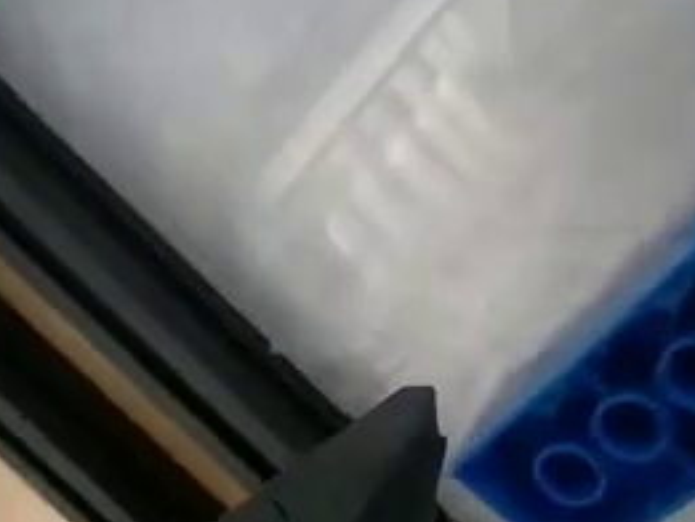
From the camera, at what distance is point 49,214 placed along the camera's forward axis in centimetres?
18.9

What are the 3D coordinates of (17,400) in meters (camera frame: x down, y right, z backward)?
(0.031, -0.072, -0.205)

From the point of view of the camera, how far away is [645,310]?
133 mm

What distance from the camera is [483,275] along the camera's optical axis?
0.539ft

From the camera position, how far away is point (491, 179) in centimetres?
15.5

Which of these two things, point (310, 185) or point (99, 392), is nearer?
point (310, 185)

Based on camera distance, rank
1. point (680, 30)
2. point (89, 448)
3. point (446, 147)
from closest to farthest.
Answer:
point (680, 30)
point (446, 147)
point (89, 448)

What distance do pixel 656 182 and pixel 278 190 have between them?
2.94 inches

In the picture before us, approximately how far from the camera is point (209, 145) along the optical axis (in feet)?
0.59

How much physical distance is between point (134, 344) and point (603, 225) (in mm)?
102

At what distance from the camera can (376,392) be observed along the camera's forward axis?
7.41 inches

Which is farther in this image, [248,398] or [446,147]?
[248,398]

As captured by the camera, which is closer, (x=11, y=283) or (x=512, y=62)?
(x=512, y=62)

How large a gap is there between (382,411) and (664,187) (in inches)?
2.84

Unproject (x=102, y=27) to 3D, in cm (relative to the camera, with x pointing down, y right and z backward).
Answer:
(-4.5, -4.7, -17.9)

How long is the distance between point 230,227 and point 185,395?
0.04 meters

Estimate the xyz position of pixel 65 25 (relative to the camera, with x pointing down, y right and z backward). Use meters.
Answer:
(-0.047, -0.055, -0.183)

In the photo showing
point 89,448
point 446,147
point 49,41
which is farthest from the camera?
point 89,448

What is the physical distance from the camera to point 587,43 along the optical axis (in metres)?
0.14

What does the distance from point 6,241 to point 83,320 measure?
0.02 metres

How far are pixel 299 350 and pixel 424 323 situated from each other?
0.03 metres

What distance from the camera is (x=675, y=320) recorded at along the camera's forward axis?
13.1 centimetres

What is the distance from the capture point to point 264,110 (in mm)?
170
